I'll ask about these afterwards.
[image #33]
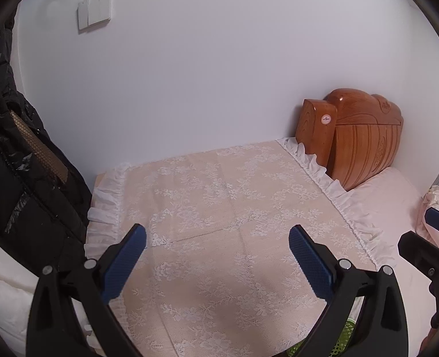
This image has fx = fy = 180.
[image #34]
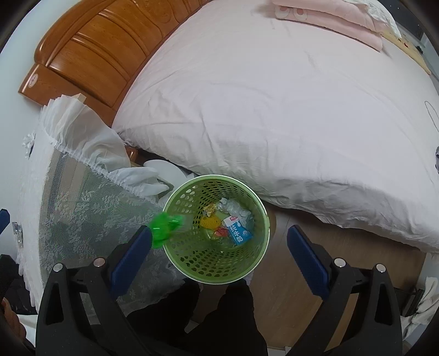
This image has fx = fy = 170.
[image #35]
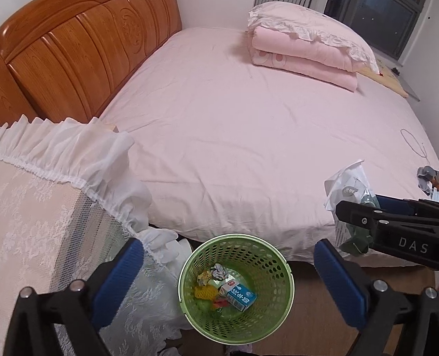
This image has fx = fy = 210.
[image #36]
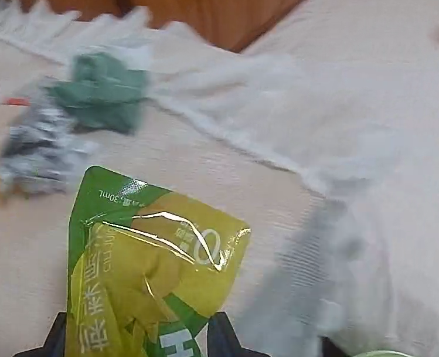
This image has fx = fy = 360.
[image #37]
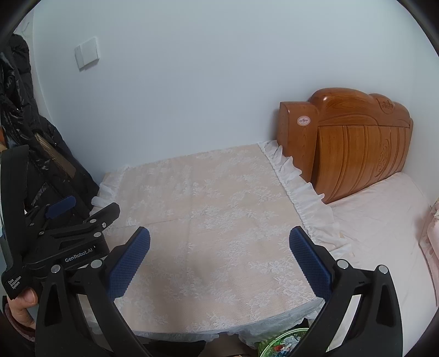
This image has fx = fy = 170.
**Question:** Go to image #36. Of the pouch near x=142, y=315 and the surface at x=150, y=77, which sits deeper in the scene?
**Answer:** the surface at x=150, y=77

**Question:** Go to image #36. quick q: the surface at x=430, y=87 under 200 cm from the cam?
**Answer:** yes

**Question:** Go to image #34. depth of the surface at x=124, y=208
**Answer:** approx. 35.6 cm

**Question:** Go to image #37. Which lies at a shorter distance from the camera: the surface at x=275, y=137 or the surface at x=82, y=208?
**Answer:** the surface at x=82, y=208

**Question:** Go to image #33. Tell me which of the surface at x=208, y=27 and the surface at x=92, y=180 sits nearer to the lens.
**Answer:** the surface at x=208, y=27

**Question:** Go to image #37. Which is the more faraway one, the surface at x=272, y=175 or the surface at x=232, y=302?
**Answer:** the surface at x=272, y=175

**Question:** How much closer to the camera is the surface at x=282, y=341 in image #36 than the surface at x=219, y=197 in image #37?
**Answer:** 19.9 cm

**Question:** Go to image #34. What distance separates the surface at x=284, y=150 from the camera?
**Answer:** approx. 40.3 cm

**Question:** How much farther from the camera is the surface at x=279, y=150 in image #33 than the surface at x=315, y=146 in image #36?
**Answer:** 37.1 cm

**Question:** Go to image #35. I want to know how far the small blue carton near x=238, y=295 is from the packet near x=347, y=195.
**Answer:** approx. 55.0 cm

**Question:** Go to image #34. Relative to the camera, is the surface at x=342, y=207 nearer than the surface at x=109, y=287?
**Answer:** no

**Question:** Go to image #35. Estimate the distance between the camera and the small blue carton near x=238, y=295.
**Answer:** approx. 58.2 cm

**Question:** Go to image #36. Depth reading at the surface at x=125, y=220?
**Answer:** approx. 12.0 cm

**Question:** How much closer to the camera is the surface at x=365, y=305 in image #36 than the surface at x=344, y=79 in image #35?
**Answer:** 43.5 cm

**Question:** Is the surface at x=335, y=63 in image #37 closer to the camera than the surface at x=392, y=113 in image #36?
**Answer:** yes

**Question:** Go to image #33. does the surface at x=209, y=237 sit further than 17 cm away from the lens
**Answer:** yes

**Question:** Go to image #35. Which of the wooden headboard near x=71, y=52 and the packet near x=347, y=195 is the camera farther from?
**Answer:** the wooden headboard

